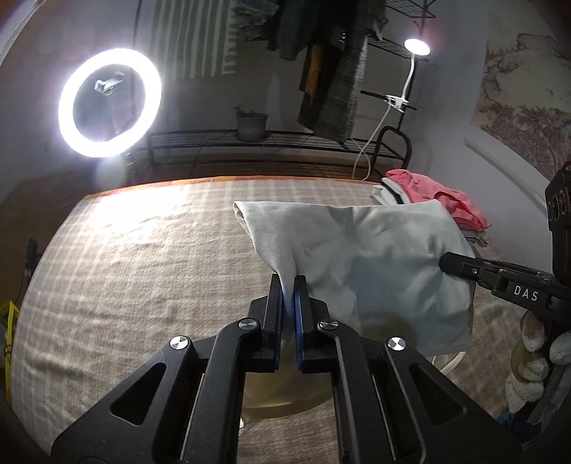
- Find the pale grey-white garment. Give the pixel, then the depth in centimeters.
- <375, 261>, 17.3 centimetres
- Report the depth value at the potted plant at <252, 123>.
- 93.2 centimetres
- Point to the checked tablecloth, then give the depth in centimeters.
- <143, 250>, 30.6 centimetres
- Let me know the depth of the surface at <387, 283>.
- 16.6 centimetres
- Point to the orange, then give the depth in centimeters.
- I don't see the orange anywhere in the frame.
